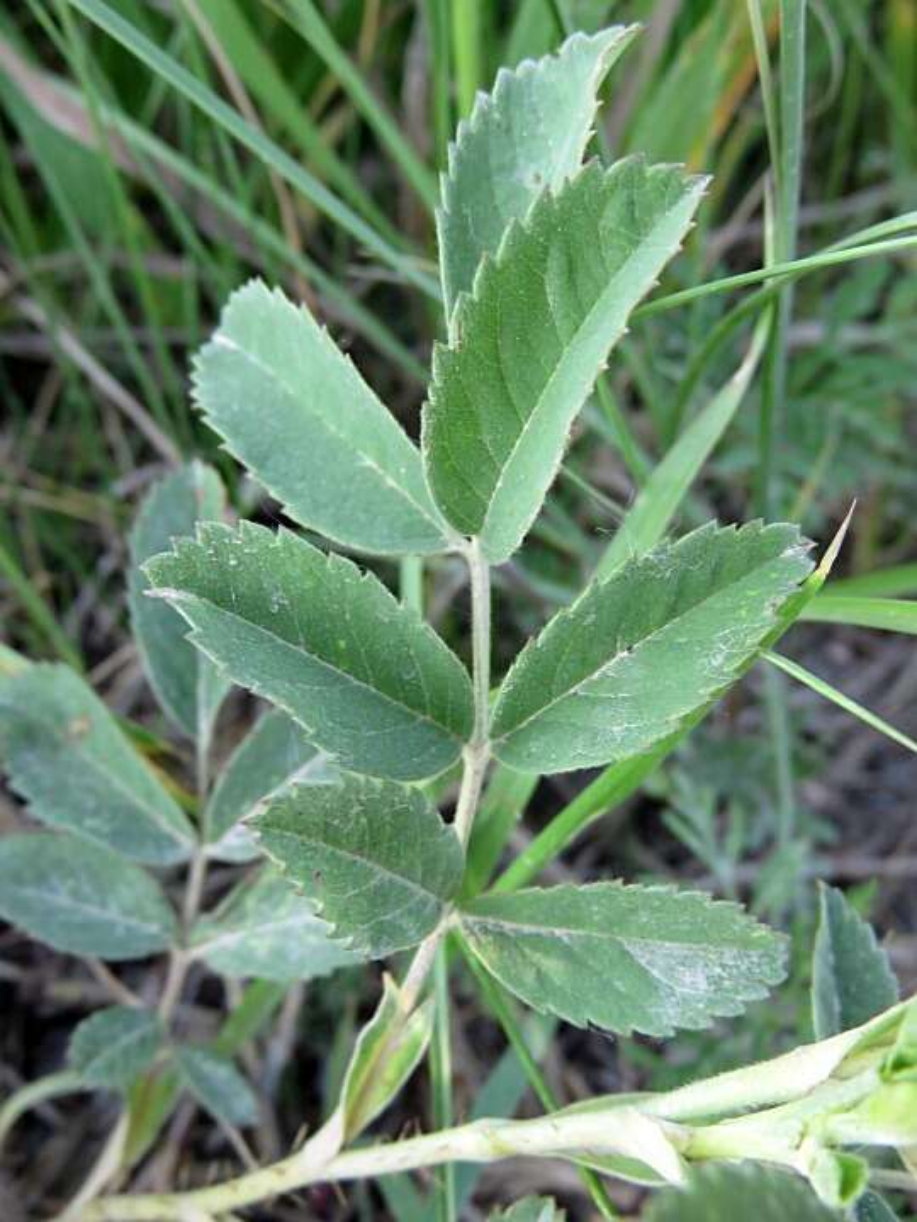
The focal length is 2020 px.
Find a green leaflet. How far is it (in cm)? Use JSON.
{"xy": [542, 341], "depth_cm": 14.4}
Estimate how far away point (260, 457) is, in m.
0.164
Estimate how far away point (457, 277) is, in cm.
15.2
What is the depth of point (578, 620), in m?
0.143
